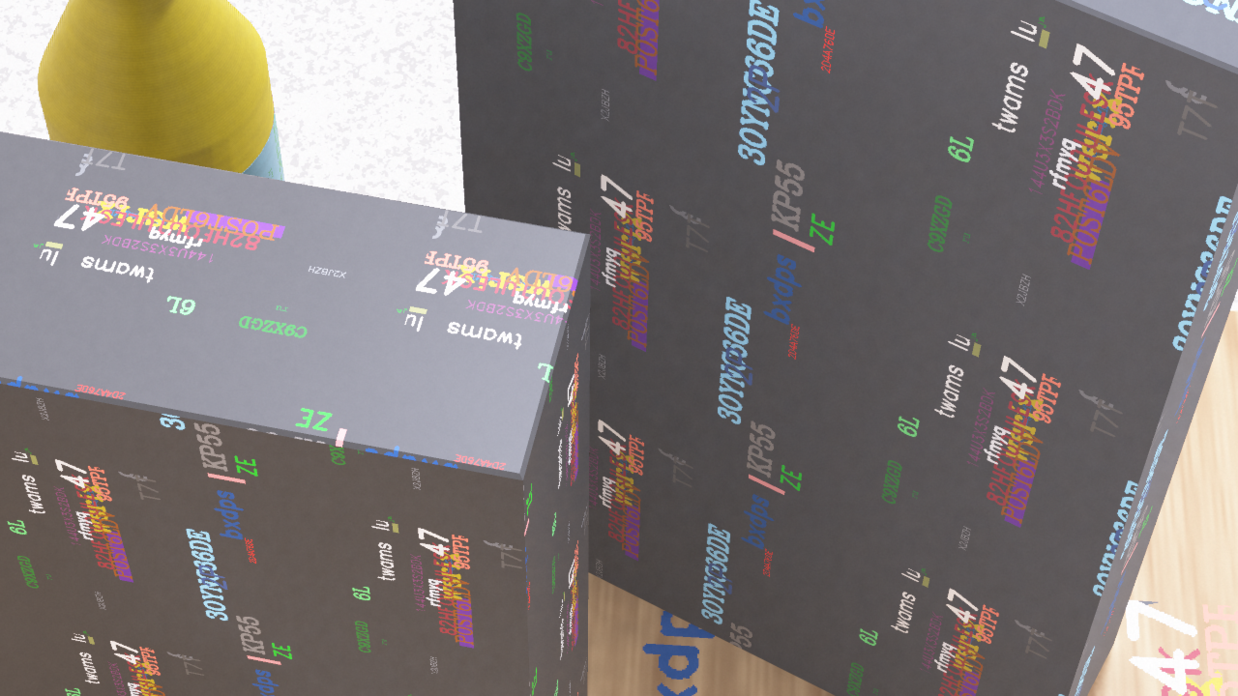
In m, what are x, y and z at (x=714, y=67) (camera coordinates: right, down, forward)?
(0.021, -0.061, 0.561)

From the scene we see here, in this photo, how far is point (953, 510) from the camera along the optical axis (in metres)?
0.642

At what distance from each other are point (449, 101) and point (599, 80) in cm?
121.0

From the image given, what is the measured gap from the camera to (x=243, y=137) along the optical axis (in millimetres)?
698

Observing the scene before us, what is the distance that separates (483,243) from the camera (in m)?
0.468

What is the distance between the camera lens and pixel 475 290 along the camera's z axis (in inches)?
18.20

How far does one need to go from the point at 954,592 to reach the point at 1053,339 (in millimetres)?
119

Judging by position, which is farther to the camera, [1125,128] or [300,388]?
[1125,128]

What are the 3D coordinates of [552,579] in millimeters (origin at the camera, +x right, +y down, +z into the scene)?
(-13, 45, 507)

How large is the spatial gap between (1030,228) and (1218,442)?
27.5 centimetres

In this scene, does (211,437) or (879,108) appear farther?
(879,108)

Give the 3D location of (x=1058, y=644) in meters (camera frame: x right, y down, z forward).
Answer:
(0.112, 0.076, 0.662)

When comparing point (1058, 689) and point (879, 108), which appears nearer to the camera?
point (879, 108)

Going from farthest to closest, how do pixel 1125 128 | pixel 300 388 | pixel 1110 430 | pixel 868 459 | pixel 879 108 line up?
pixel 868 459, pixel 1110 430, pixel 879 108, pixel 1125 128, pixel 300 388

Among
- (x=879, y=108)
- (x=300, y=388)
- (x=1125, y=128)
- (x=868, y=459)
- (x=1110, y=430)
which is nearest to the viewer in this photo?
(x=300, y=388)

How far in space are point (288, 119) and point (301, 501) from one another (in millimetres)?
1337

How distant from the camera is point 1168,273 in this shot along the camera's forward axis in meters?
0.534

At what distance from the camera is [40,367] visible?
45.1cm

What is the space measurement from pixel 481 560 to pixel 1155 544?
14.28 inches

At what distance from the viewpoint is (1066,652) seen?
663 mm

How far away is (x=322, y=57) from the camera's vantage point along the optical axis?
1.808 m

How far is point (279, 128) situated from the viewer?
1.770m

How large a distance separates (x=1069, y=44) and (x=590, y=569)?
12.13 inches
